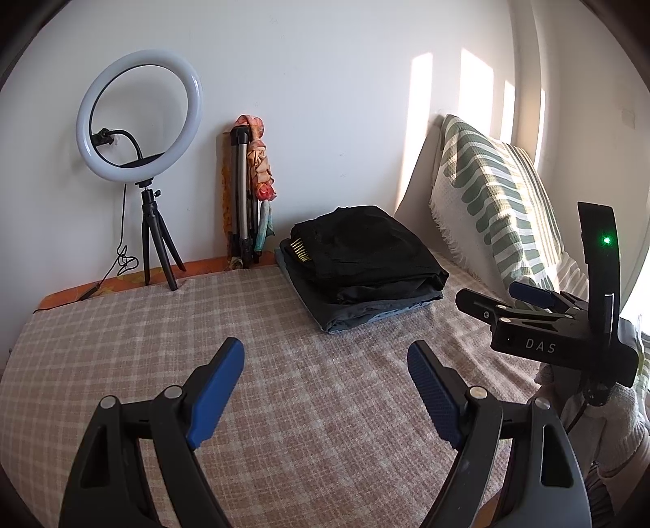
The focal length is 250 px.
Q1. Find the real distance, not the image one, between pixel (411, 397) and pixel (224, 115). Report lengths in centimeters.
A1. approximately 59.6 centimeters

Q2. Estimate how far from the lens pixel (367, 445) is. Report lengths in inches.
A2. approximately 9.0 inches

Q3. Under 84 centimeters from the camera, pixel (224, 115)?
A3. yes

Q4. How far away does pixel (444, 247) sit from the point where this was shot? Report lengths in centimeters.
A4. approximately 68.8 centimeters

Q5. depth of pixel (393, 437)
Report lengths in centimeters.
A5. approximately 23.5 centimeters

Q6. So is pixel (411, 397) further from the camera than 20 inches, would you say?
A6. no

